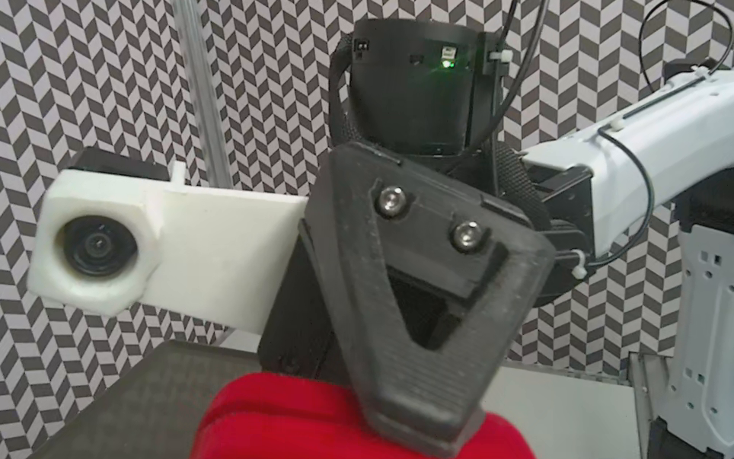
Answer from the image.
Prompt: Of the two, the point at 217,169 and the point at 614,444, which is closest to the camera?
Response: point at 614,444

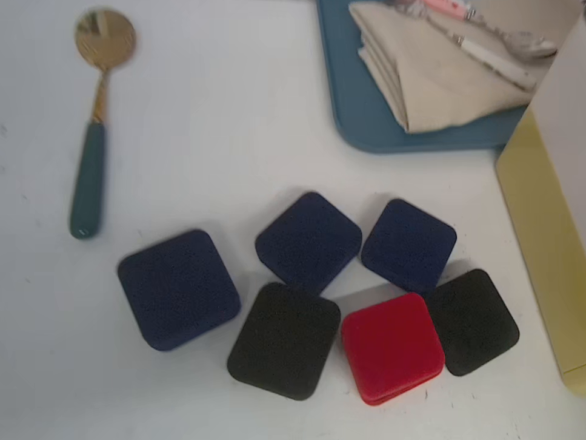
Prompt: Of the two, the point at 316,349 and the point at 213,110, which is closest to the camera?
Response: point at 316,349

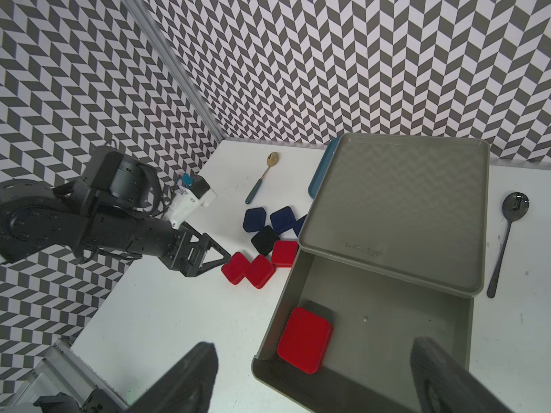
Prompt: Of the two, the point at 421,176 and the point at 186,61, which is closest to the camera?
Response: point at 421,176

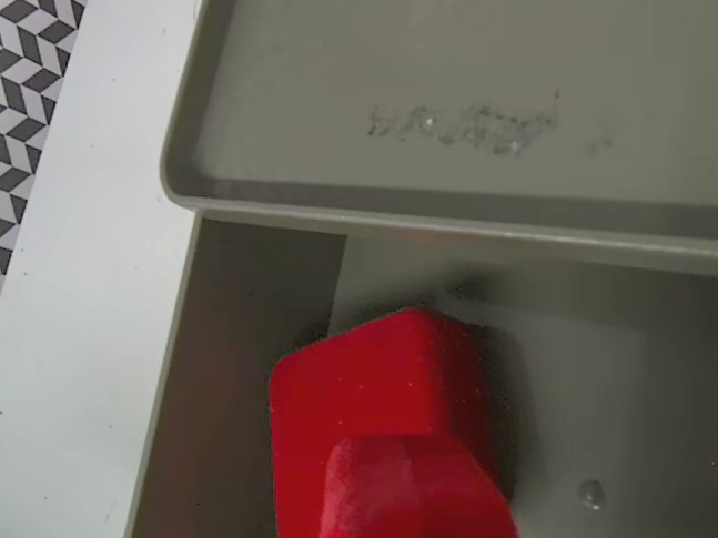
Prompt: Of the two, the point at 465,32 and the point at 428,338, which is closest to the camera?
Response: point at 465,32

